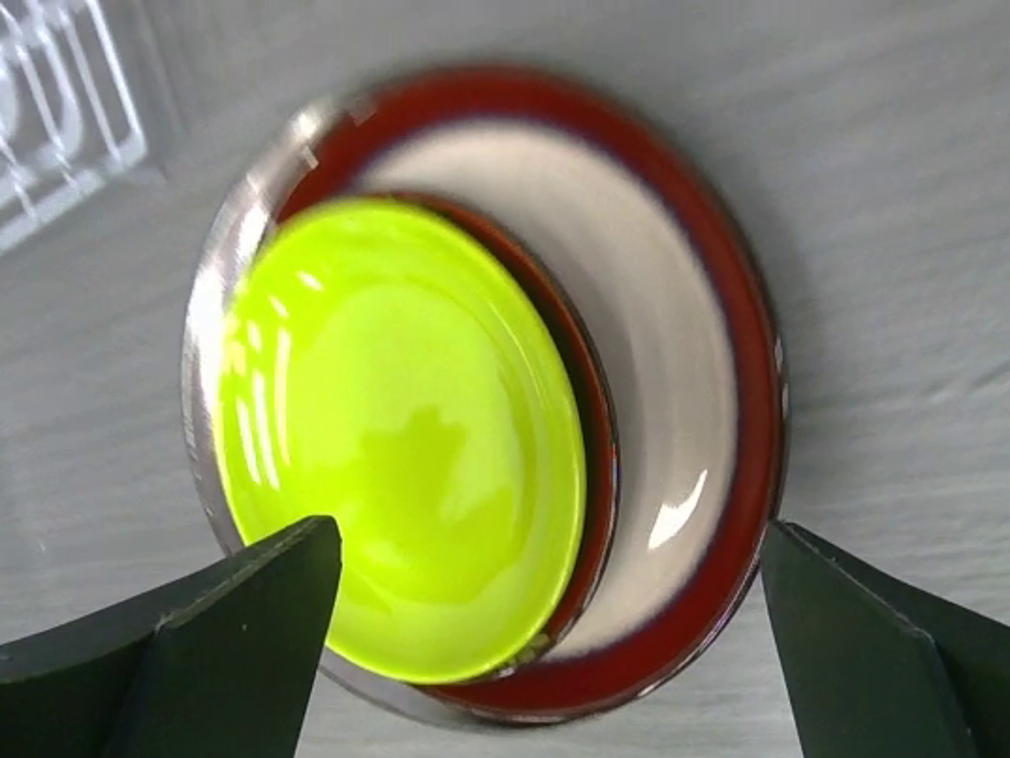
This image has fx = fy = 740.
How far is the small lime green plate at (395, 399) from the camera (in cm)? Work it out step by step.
Actual size: about 15.1 cm
Opposite edges: (350, 199), (446, 681)
Size in pixels = sqrt((446 - 350)^2 + (681 - 199)^2) = 491 px
Depth = focal length * actual size / size in pixels = 740 * 15.1 / 491 = 22.8 cm
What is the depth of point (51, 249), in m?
0.342
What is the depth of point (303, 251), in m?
0.230
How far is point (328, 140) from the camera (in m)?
0.235
